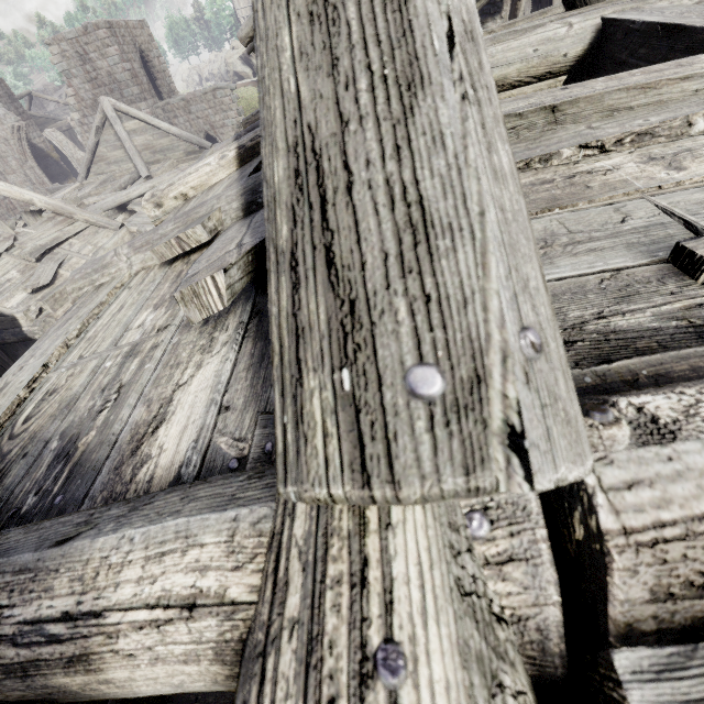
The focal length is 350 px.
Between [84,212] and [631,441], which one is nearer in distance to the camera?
[631,441]

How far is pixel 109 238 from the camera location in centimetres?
1213

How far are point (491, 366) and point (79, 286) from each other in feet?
10.7

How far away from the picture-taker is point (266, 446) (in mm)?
867

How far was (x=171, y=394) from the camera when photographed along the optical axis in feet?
4.11

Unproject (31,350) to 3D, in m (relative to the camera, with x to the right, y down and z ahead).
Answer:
(-1.98, -0.01, 2.18)

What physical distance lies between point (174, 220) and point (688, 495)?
2885 millimetres

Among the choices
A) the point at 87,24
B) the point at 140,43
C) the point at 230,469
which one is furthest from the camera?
the point at 140,43

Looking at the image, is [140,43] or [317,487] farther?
[140,43]

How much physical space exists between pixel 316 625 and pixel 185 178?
4558 millimetres

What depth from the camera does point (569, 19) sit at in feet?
11.0

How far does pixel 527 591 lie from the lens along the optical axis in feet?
1.42

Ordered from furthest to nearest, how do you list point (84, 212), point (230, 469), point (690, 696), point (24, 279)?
point (84, 212)
point (24, 279)
point (230, 469)
point (690, 696)

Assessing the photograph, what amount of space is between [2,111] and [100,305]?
35.9 meters

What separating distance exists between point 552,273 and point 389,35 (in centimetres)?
90

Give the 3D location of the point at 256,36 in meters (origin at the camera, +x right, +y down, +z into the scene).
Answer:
(-0.18, -0.58, 0.65)

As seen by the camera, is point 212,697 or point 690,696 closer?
point 690,696

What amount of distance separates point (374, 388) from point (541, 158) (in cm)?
180

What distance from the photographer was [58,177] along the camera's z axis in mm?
31344

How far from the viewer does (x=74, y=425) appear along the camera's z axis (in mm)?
1386

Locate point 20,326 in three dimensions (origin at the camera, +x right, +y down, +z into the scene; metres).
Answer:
(-9.02, -0.70, 9.57)

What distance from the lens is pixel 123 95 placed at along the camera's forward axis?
2380 cm

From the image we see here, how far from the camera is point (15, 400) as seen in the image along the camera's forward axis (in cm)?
172
